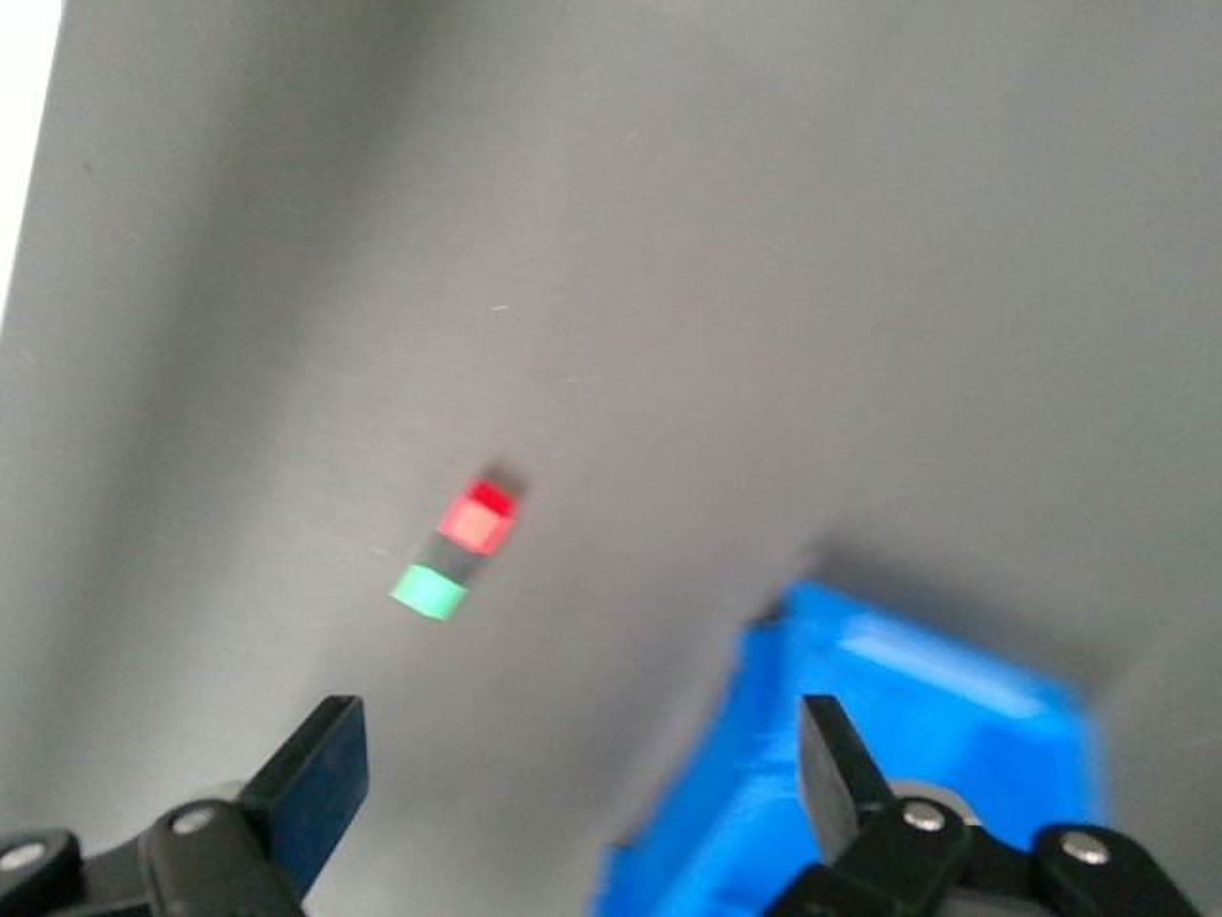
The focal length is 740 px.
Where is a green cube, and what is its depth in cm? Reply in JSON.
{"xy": [422, 591], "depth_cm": 57.9}
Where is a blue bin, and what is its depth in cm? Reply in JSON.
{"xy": [948, 715], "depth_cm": 61.2}
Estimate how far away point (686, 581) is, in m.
0.582
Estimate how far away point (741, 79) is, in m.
0.456
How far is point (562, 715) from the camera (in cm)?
62.6
